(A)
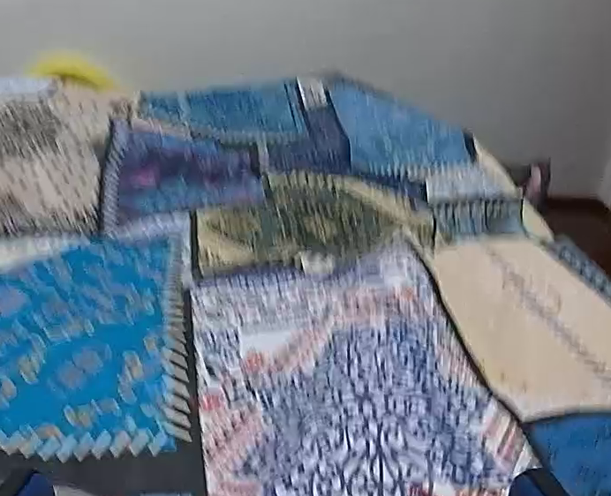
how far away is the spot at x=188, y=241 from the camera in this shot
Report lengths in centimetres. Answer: 47.8
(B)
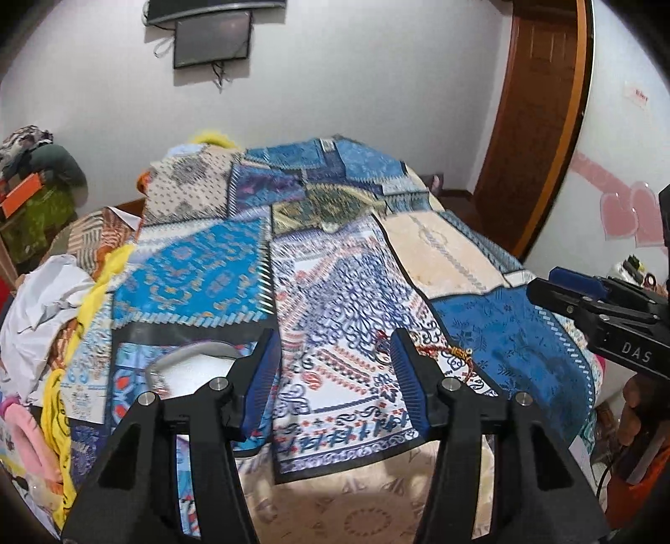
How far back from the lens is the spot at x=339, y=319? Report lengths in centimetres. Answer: 23.2
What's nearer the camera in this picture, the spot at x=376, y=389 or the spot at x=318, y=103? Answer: spot at x=376, y=389
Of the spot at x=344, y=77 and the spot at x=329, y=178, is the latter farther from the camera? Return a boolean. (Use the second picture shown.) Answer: False
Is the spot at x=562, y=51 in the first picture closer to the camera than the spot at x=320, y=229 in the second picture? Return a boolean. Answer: False
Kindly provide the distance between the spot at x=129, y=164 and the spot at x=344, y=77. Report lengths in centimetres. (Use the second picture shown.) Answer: 135.2
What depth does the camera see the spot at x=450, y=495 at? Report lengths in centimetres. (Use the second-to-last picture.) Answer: 20.5
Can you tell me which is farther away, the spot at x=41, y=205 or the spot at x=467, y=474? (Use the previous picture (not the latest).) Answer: spot at x=41, y=205
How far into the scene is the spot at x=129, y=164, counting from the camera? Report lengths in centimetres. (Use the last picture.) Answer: 103.6
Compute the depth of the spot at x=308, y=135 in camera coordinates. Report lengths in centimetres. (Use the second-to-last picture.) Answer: 79.0
